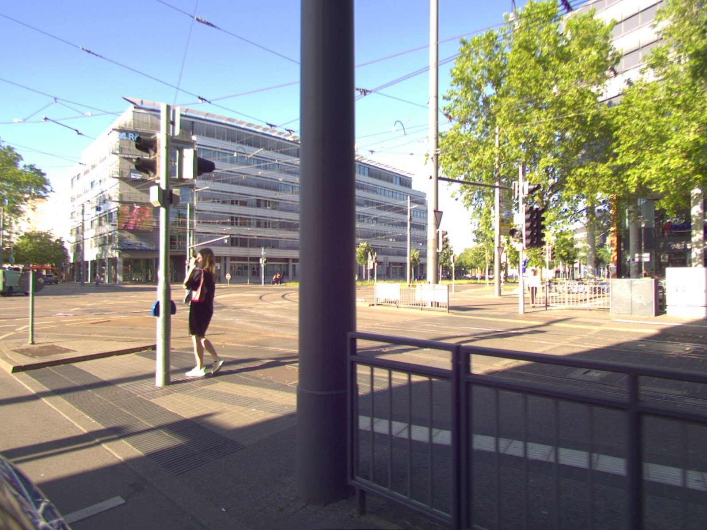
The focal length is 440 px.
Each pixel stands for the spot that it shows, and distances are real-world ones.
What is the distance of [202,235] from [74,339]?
60864 mm

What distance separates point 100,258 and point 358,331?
2851 inches

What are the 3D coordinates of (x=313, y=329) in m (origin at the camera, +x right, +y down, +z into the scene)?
(-1.03, 1.66, 11.72)

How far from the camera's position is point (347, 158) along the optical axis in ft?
8.87

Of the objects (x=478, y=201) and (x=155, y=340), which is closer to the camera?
(x=155, y=340)

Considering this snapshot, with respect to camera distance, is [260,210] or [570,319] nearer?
[570,319]

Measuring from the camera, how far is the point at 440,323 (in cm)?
1335

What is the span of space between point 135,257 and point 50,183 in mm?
13698

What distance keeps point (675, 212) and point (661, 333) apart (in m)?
23.8

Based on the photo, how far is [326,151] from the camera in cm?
270

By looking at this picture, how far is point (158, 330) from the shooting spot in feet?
38.8

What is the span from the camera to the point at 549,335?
10.2 m

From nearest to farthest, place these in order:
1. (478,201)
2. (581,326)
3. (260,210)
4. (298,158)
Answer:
(298,158), (581,326), (478,201), (260,210)

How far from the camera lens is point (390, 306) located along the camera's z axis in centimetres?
1796

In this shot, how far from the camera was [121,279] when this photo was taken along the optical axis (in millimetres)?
63567

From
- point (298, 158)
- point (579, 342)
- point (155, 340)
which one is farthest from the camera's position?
point (155, 340)

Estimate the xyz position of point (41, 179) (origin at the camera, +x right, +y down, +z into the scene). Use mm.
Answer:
(-44049, -11866, 63975)

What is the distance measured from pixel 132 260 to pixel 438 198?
62.4 meters

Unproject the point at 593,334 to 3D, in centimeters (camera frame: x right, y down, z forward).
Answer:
(580, 162, 1046)

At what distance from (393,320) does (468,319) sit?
2.46 m

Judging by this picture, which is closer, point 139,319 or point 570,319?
point 570,319

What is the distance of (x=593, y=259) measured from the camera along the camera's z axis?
1720 inches

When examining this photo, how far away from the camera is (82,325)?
508 inches
